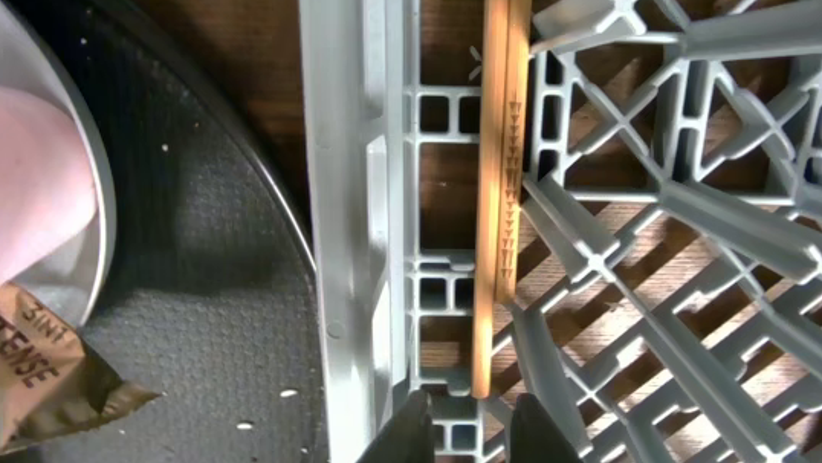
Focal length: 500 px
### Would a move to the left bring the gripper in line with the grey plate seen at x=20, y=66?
yes

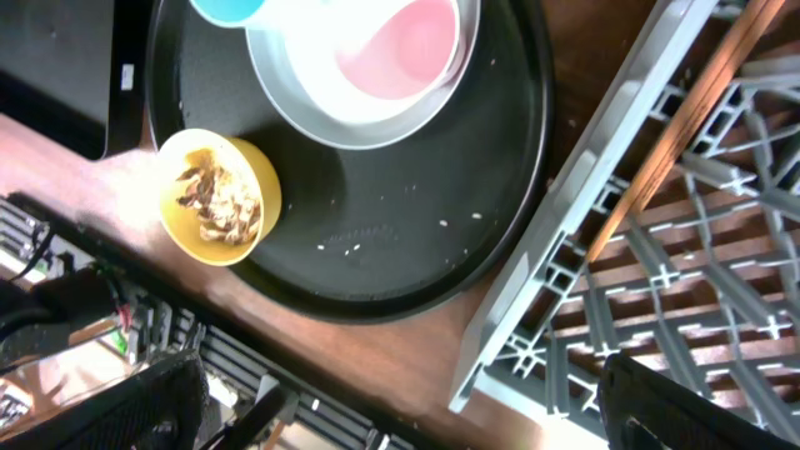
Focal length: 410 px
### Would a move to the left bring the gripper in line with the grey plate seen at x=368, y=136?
yes

